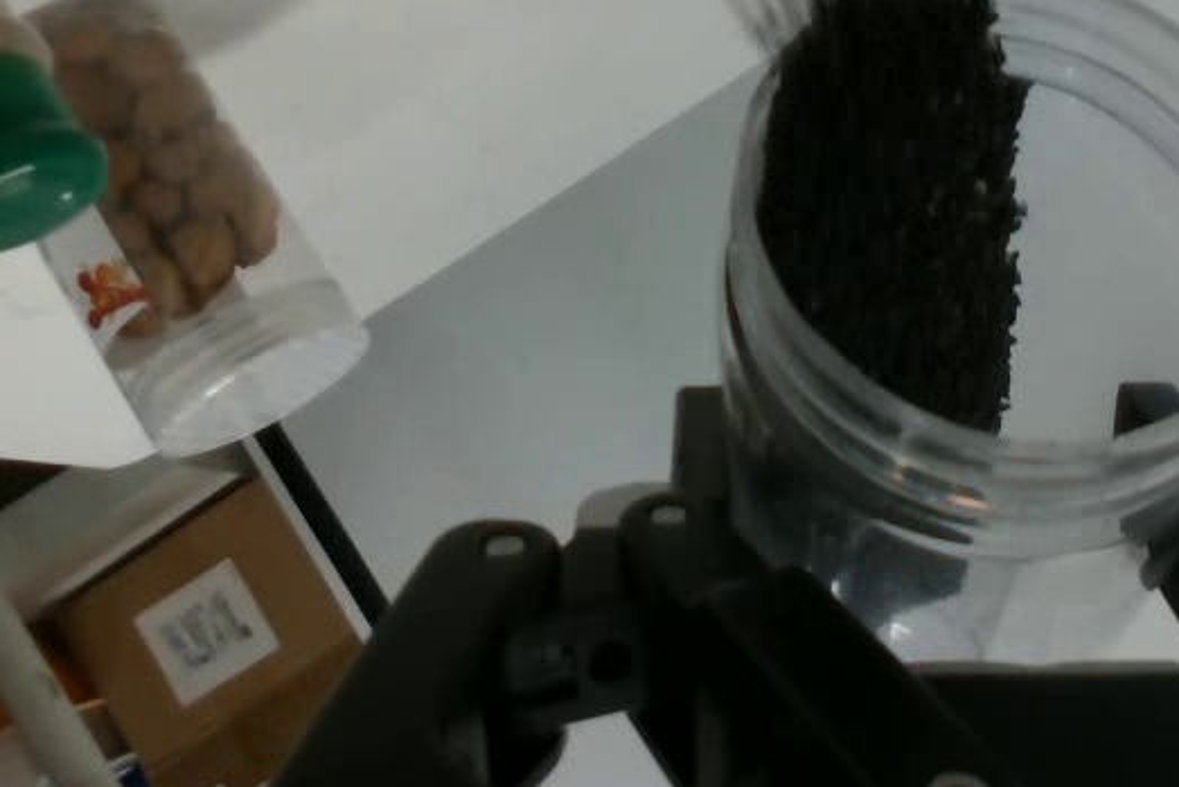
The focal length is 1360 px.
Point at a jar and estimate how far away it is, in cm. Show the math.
Location: (217, 319)
Endpoints: (33, 15), (278, 417)
Size in pixels = √((278 − 33)² + (417 − 15)²) = 471 px
Real size ≈ 13.1 cm
Depth = focal length × real size ÷ size in pixels = 1360 × 13.1 ÷ 471 = 37.8 cm
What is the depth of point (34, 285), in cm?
51.8
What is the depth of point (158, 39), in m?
0.401
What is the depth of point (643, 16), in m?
0.640
